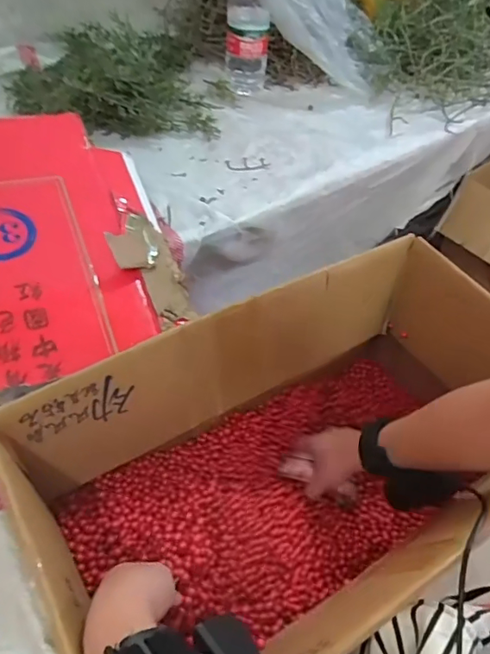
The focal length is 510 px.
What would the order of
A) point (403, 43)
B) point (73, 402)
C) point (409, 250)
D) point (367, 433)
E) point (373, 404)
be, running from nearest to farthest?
1. point (73, 402)
2. point (367, 433)
3. point (409, 250)
4. point (373, 404)
5. point (403, 43)

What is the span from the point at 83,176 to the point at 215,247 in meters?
0.174

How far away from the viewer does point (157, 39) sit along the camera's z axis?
2.921ft

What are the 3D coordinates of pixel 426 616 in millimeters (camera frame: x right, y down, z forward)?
(121, 192, 332)

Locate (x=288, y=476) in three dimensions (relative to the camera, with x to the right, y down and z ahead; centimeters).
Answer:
(5.2, 17.9, 60.5)

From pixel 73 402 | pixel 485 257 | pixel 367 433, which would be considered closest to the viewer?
pixel 73 402

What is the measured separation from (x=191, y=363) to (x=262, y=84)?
601 mm

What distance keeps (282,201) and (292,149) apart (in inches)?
4.81

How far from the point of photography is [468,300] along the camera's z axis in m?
0.500

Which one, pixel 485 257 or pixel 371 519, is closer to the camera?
pixel 371 519

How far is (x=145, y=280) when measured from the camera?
51.9cm

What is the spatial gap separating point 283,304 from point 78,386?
0.198m

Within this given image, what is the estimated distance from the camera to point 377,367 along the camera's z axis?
0.666 m

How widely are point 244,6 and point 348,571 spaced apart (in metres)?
0.783

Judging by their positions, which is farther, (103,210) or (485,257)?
(485,257)

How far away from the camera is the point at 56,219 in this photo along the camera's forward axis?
54.1 centimetres

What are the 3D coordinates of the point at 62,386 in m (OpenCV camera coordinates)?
(-0.140, 0.046, 0.397)

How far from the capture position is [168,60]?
0.873 meters

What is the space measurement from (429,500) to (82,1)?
34.96 inches

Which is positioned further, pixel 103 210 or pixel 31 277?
pixel 103 210

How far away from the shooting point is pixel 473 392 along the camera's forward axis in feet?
1.218

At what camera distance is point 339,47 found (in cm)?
80.6

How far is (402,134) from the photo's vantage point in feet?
2.554
